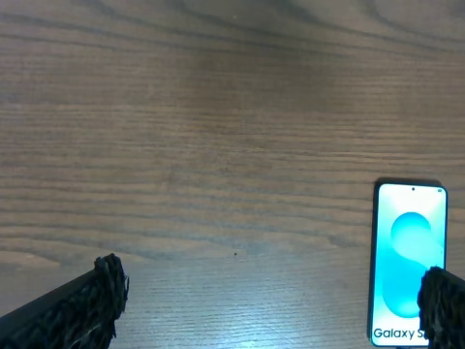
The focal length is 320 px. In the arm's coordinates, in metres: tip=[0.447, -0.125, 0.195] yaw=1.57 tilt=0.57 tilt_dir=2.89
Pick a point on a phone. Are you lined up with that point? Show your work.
Phone: at (409, 262)
Going straight down, the gripper lands at: (236, 230)
Offset right in the picture: about 0.167 m
Offset up in the picture: about -0.030 m
Picture right, in the arm's axes = (cos(yaw), sin(yaw)) = (cos(1.57), sin(1.57)) = (0.001, 1.000)
Picture up, in the arm's axes = (-sin(yaw), cos(yaw)) = (-1.000, 0.001)
Move = offset right * picture right + offset up * picture up = 0.167 * (0.001, 1.000) + (-0.030) * (-1.000, 0.001) = (0.030, 0.167) m
Goal = tip + move = (0.447, -0.125) + (0.030, 0.167) = (0.477, 0.042) m
Length of the move = sqrt(0.030^2 + 0.167^2) = 0.170 m
Lined up (within 0.02 m)? 0.170 >= 0.02, so no
